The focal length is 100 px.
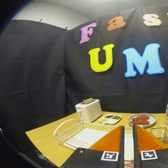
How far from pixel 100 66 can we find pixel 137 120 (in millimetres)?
690

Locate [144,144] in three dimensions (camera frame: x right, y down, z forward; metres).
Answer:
(0.053, 0.073, 0.067)

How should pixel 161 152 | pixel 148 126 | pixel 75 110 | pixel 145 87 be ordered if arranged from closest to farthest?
1. pixel 161 152
2. pixel 148 126
3. pixel 145 87
4. pixel 75 110

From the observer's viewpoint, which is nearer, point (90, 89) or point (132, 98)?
point (132, 98)

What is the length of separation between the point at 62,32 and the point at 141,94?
1.410 metres

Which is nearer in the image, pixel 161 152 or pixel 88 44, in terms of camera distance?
pixel 161 152

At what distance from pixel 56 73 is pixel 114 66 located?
74.9cm

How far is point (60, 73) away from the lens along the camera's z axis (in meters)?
1.265

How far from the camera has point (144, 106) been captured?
2.242 ft

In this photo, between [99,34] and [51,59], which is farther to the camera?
[51,59]

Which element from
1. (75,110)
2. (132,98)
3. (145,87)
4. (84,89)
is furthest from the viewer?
(75,110)

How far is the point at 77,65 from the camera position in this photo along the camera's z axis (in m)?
1.179

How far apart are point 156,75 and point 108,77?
0.454 metres

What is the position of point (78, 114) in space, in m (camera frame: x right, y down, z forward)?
(-0.056, 0.255, 0.717)

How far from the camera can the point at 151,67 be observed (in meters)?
0.648

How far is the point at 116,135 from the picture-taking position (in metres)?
0.103

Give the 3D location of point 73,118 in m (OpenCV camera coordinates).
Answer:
(-0.118, 0.344, 0.828)

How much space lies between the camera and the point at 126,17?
2.652 ft

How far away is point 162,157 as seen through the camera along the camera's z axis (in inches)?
1.35

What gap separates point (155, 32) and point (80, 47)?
90.3 centimetres

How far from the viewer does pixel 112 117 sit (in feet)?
2.320

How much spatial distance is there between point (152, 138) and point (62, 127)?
762 mm

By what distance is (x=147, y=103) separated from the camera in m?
0.665
